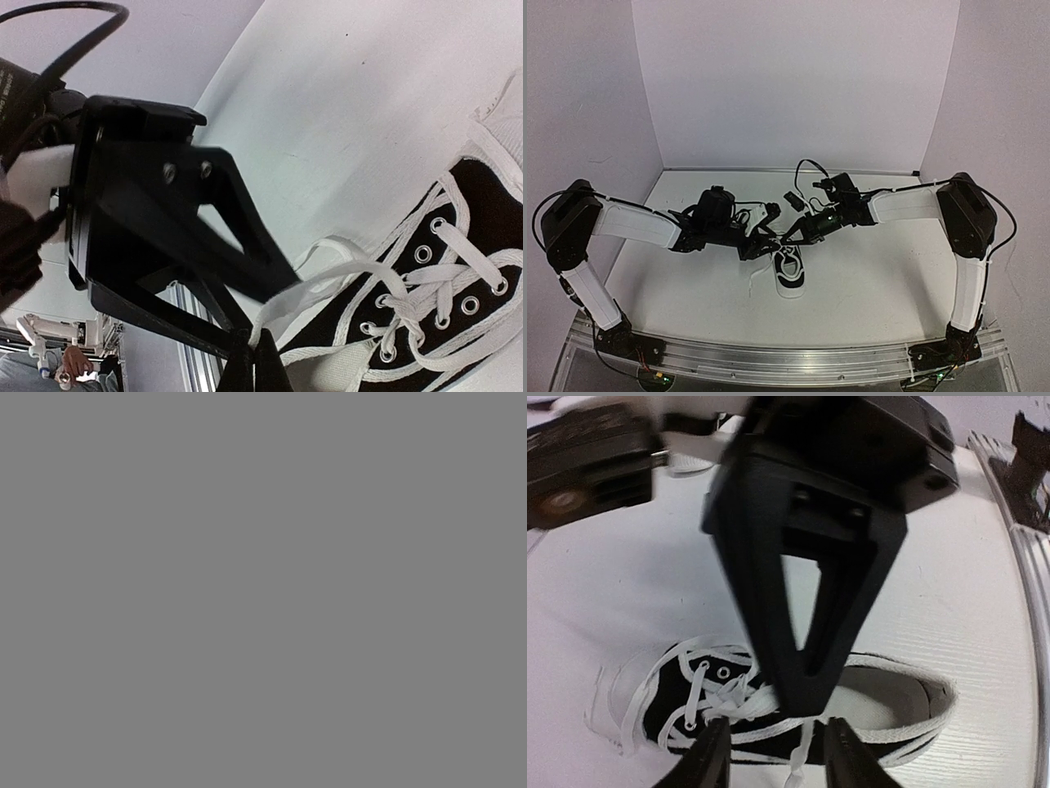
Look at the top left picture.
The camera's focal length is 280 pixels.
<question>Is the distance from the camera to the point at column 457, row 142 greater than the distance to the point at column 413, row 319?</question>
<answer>yes</answer>
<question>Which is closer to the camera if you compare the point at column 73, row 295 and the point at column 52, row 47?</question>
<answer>the point at column 52, row 47</answer>
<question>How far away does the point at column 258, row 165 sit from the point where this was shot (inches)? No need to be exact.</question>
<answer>13 inches</answer>
